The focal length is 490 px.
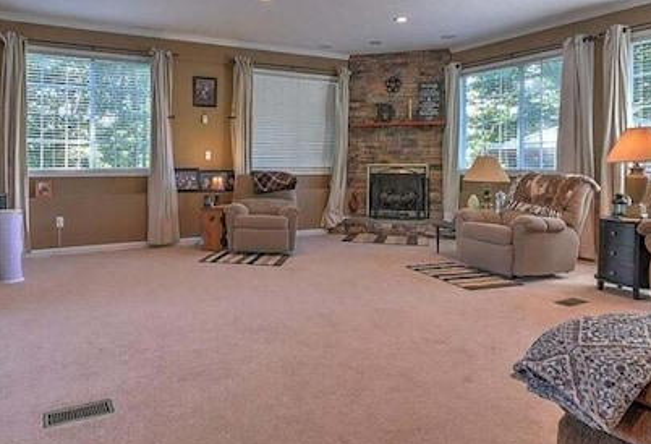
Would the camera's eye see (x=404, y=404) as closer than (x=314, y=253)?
Yes

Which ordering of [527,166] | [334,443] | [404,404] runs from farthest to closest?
[527,166] → [404,404] → [334,443]

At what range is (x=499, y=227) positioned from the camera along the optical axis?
15.9 feet

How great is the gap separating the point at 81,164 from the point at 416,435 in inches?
187

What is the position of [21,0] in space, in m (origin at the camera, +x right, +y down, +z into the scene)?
(-2.98, -2.17, 4.27)

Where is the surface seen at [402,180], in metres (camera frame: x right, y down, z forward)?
(1.08, -0.63, 7.35)

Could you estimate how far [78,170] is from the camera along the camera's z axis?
5258 mm

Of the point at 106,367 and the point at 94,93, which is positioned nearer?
the point at 106,367

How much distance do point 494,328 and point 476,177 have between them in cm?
250

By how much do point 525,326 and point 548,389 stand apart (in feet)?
6.55

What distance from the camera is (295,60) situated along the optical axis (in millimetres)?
6737

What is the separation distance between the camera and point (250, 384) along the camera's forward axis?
94.1 inches

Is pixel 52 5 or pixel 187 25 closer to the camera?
pixel 52 5

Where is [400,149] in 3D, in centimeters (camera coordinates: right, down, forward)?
(106, -108, 732)

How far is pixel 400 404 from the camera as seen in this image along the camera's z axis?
2307 millimetres

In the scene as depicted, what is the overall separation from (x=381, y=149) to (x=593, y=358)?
601 cm

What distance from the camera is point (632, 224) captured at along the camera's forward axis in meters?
4.31

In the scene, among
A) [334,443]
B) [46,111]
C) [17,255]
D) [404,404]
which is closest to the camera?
[334,443]

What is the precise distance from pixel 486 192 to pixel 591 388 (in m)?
5.27

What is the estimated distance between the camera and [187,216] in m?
6.10

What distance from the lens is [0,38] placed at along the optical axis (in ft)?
15.0

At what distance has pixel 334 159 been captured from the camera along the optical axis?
23.5 feet

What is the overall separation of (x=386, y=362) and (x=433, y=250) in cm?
350
